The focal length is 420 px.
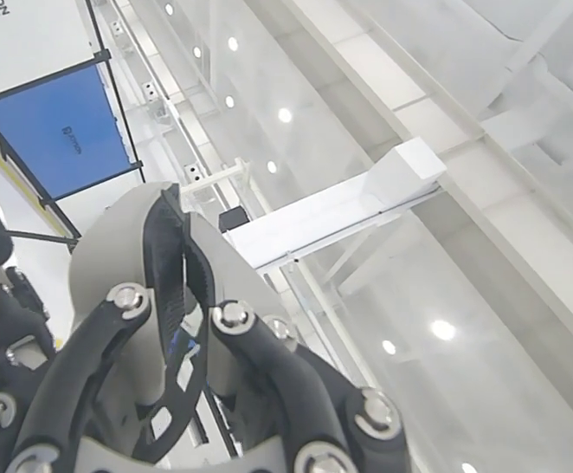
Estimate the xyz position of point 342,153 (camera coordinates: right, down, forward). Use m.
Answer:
(0.514, -0.806, 4.031)

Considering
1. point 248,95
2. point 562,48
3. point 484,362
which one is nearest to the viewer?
point 562,48

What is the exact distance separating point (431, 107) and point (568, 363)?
1789 millimetres

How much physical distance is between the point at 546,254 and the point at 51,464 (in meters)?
2.943

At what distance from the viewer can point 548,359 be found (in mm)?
3003

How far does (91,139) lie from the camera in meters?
2.975

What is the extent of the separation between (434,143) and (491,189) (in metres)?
0.436

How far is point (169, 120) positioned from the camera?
528.2 cm

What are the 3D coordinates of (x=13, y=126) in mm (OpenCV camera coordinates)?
(-1946, -797, 2403)

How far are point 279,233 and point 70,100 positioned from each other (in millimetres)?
1881

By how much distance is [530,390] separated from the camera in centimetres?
337.3

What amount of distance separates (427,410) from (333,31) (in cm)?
365.7

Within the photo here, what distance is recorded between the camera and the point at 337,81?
12.140 feet

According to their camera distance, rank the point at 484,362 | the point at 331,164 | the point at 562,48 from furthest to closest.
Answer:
the point at 331,164 → the point at 484,362 → the point at 562,48

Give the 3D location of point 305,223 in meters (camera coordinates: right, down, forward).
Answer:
(0.136, -0.108, 3.207)

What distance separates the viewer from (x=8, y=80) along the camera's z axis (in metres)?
2.076

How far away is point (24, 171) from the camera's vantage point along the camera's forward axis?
2.761 metres

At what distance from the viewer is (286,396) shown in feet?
0.249

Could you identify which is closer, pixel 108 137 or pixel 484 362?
pixel 108 137

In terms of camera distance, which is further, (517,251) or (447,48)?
(447,48)

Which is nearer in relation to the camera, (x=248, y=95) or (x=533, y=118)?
(x=533, y=118)

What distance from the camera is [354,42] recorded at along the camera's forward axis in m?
3.239

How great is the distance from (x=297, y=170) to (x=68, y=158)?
2618mm
